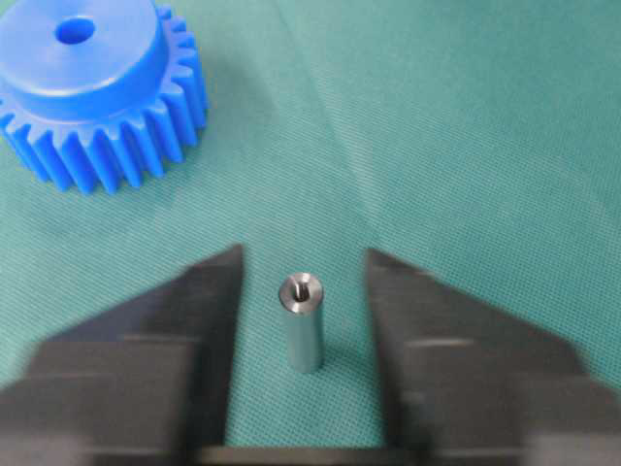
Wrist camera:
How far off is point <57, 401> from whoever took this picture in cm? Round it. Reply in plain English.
Somewhere near 8 cm.
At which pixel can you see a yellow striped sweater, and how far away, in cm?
I can't see the yellow striped sweater here.
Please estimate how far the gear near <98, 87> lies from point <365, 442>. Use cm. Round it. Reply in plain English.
Around 14 cm, point to point.
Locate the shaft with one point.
<304, 324>
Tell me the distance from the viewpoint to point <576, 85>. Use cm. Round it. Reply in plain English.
Somewhere near 26 cm.
